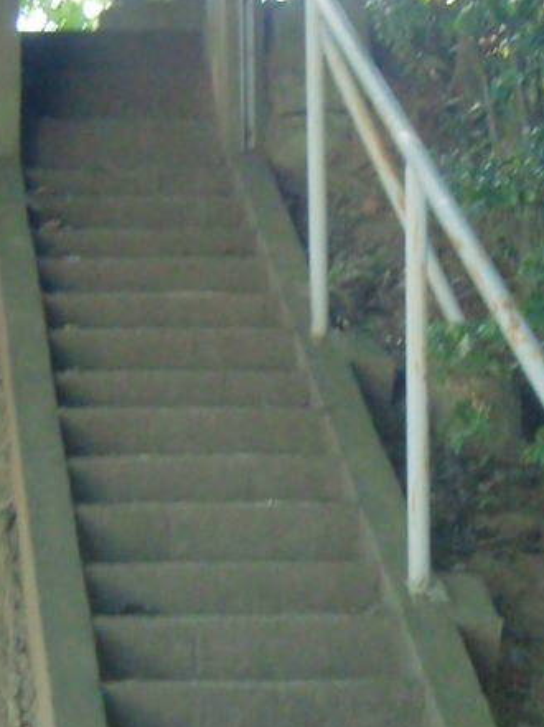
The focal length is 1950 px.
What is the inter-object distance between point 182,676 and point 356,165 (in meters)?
3.17

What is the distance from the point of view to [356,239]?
293 inches

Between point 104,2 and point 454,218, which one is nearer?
point 454,218

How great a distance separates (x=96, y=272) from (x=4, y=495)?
1.28m

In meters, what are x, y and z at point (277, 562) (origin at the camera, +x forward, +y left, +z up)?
(5.46, -0.02, -0.56)

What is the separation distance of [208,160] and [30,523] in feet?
9.65

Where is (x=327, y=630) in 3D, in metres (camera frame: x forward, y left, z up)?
(5.16, -0.15, -0.71)

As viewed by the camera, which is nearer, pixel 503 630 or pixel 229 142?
pixel 503 630

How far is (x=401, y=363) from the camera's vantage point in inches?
260

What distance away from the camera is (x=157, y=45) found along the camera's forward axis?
9.20m

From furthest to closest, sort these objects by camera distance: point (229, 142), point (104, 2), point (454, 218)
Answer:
point (104, 2)
point (229, 142)
point (454, 218)

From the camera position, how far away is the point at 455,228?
4.71 metres

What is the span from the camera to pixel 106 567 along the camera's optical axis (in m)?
5.37

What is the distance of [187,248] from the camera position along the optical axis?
7.27 m

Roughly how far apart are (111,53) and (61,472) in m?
3.85

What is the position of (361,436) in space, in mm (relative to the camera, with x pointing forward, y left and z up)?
(5913, -272, -219)

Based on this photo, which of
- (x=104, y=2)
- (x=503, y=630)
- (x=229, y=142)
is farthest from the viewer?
(x=104, y=2)

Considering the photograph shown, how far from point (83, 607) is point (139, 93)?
408 cm

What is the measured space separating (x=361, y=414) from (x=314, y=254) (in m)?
0.64

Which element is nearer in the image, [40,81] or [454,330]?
[454,330]

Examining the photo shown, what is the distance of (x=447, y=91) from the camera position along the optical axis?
7501 millimetres

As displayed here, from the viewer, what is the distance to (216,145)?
817 centimetres

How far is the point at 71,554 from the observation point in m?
5.30
